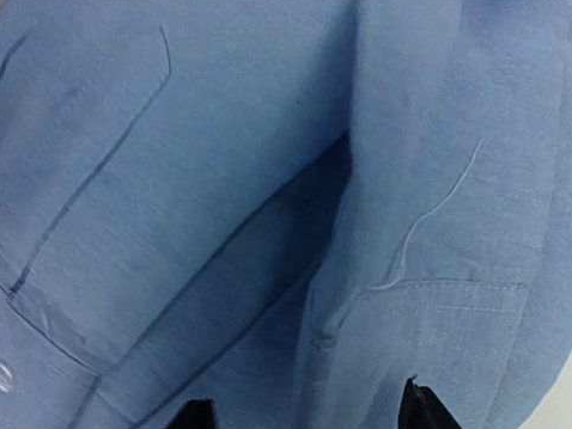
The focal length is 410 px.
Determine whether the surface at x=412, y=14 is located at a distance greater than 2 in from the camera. Yes.
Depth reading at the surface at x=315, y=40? Around 4.8 in.
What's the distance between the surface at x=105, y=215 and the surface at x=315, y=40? Around 3.5 in.
